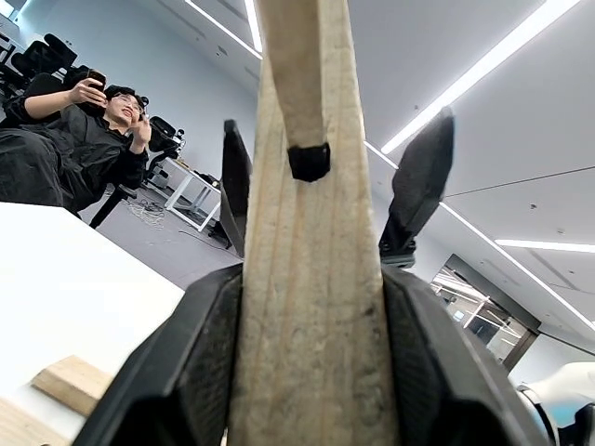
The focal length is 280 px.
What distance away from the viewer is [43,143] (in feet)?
2.885

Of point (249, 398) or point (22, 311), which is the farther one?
point (22, 311)

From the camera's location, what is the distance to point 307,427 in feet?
0.220

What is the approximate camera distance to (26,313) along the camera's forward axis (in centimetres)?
32.0

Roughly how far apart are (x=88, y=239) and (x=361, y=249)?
654mm

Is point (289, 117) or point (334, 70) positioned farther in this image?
point (334, 70)

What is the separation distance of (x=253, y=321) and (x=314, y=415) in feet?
0.090

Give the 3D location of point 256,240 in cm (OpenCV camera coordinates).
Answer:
(-1.5, -0.1, 8.5)

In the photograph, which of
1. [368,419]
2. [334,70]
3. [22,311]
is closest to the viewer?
[368,419]

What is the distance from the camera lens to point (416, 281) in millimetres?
73

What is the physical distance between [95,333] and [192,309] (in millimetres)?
403

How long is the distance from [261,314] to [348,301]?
2.4 cm

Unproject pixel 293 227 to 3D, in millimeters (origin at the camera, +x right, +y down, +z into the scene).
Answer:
(-4, -5, 84)

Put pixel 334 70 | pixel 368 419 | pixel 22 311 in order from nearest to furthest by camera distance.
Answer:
1. pixel 368 419
2. pixel 334 70
3. pixel 22 311

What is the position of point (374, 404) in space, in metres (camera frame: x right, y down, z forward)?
(0.016, 0.038, 0.068)

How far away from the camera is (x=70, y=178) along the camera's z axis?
1.035 m

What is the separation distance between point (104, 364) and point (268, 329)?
35.8 cm

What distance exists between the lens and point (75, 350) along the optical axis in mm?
318

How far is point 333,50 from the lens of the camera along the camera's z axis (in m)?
0.106

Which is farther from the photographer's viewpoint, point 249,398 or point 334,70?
point 334,70

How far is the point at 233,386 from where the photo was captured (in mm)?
72

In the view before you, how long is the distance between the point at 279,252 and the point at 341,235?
1.9 centimetres

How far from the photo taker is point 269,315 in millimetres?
77
